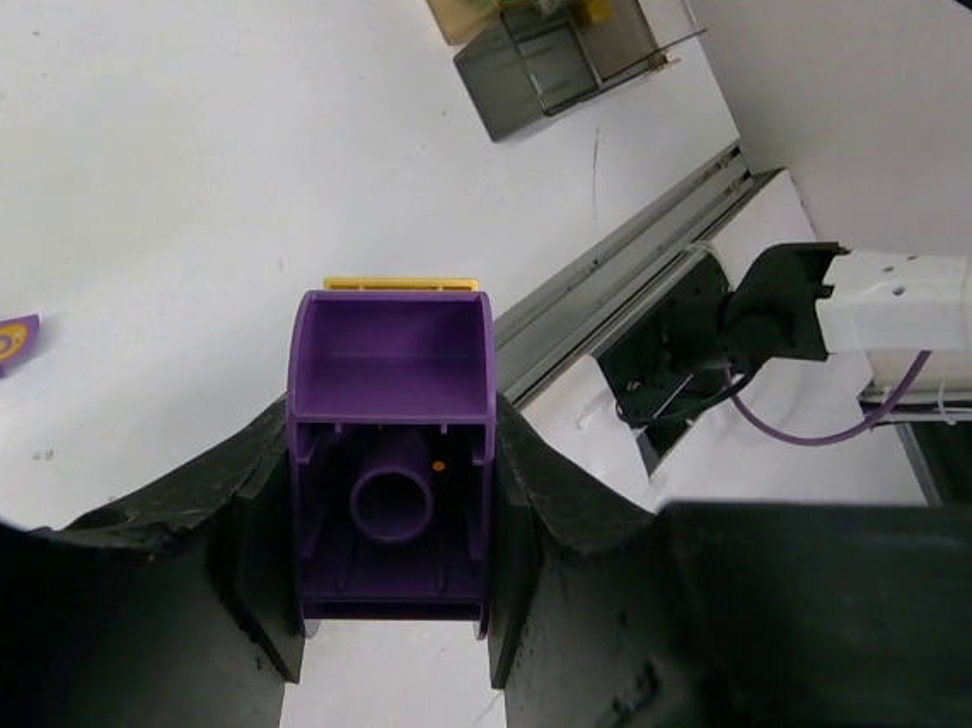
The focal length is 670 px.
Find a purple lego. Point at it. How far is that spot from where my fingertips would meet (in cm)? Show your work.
Where the fingertips would meet: pixel (400, 400), depth ≈ 14.9 cm
Purple lego: pixel (391, 374), depth ≈ 12.4 cm
Forward = object depth - fingertip depth = 12.4 - 14.9 = -2.5 cm
Right of the fingertips ≈ -0.1 cm
Down from the fingertips ≈ -0.8 cm
Total distance = sqrt(forward^2 + right^2 + down^2) = sqrt((-2.5)^2 + (-0.1)^2 + (-0.8)^2) = 2.6 cm
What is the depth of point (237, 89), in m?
0.41
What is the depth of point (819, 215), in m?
0.75
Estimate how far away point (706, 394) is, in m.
0.59
